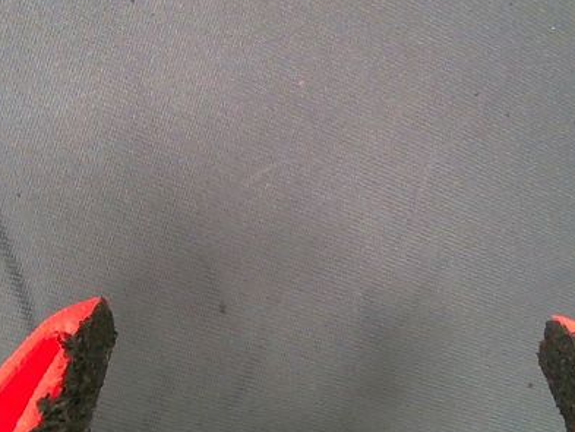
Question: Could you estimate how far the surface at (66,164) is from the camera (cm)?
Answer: Depth: 14 cm.

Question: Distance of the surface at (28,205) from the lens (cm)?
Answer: Somewhere near 14 cm.

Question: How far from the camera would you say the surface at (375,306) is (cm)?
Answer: Somewhere near 17 cm.

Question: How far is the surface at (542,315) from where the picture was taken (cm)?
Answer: That's 19 cm.

